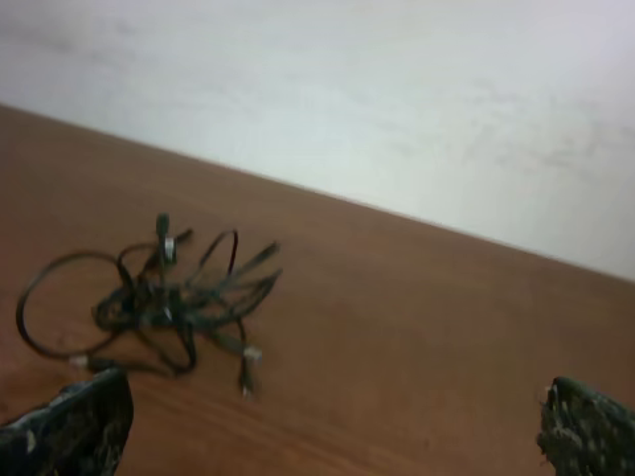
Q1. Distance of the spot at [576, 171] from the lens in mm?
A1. That's 538 millimeters.

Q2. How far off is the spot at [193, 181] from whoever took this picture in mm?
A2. The depth is 631 millimeters.

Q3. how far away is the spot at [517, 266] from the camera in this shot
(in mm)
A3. About 557 millimeters.

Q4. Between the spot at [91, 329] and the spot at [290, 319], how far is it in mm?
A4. Looks like 165 millimeters.

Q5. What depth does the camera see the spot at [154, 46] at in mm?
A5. 657 millimeters or so.

